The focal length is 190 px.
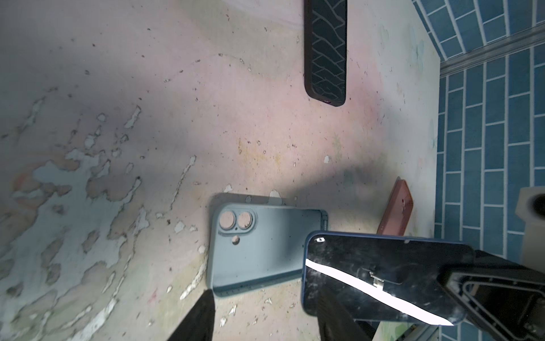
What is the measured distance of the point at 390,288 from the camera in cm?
15.8

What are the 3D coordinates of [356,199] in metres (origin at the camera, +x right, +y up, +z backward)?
(0.142, -0.020, -0.298)

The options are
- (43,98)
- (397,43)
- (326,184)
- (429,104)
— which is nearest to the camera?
(43,98)

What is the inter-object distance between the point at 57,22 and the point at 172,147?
8.3 cm

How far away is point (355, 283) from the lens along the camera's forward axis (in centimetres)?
15.7

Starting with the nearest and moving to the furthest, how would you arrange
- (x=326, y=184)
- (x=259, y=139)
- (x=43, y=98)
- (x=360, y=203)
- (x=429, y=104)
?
(x=43, y=98) → (x=259, y=139) → (x=326, y=184) → (x=360, y=203) → (x=429, y=104)

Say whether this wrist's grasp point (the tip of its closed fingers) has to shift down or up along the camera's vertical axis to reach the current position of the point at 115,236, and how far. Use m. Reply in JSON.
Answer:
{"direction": "up", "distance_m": 0.021}

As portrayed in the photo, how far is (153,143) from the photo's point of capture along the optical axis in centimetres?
13.5

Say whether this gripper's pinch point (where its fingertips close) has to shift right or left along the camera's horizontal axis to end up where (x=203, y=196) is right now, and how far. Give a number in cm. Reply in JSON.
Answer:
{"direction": "left", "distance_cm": 5.0}

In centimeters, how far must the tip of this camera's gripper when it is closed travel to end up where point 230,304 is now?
9.6

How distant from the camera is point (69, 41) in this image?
0.362 feet

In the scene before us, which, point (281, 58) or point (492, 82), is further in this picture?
point (492, 82)

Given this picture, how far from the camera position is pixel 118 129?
0.123 metres

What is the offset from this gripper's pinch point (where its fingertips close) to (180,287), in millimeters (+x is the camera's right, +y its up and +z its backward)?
(-63, -21, -52)

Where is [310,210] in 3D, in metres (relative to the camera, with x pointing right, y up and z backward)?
(0.055, -0.029, -0.233)

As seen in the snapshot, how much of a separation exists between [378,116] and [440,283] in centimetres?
27.3

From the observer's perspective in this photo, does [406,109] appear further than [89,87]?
Yes

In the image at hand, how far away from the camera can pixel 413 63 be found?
452mm

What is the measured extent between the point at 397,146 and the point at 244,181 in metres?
0.372

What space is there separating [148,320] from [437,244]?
0.749 feet

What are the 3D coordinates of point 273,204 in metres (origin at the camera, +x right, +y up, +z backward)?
(0.009, -0.018, -0.200)

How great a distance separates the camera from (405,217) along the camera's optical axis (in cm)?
40.4

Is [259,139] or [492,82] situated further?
[492,82]

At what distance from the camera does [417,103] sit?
0.466 metres

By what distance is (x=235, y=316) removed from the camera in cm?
17.4

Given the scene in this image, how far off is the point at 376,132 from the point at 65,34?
386mm

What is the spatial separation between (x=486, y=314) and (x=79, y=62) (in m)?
0.331
